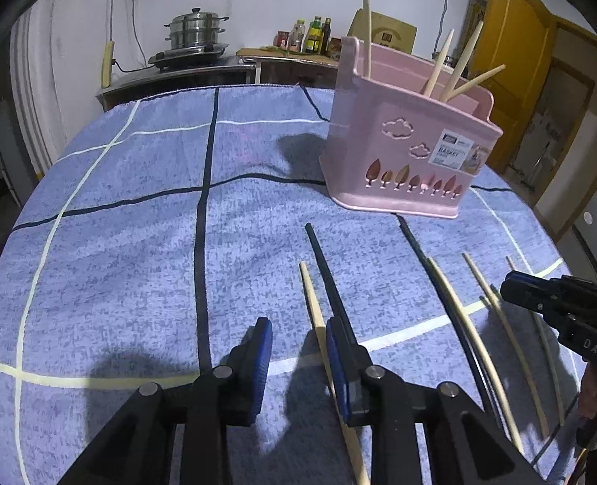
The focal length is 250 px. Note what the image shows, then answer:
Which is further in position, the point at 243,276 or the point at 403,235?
the point at 403,235

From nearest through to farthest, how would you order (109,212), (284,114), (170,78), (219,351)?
(219,351) → (109,212) → (284,114) → (170,78)

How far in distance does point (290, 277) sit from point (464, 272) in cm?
14.8

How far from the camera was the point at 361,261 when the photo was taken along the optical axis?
16.9cm

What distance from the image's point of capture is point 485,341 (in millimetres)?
135

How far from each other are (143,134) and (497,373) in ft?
1.502

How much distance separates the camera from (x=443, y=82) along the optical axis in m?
0.195

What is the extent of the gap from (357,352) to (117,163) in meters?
0.301

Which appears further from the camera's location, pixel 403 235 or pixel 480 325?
pixel 403 235

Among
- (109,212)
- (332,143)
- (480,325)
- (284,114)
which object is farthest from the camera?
(284,114)

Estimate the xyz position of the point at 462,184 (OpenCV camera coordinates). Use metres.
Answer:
(0.159, -0.060, 0.200)

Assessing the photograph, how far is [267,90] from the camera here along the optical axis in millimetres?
402

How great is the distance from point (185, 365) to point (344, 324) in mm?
91

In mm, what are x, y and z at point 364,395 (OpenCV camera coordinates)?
(21, 49, 67)

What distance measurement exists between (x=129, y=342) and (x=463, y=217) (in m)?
0.313

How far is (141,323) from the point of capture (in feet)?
0.384

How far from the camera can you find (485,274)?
178 millimetres

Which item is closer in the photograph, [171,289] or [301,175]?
[171,289]

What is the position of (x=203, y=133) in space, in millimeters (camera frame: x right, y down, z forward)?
(-118, -138, 274)

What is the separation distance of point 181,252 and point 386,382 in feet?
0.460

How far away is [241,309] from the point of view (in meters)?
0.134

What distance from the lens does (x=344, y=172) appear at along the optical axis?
19.8 centimetres

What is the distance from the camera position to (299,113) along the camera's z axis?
1.147ft
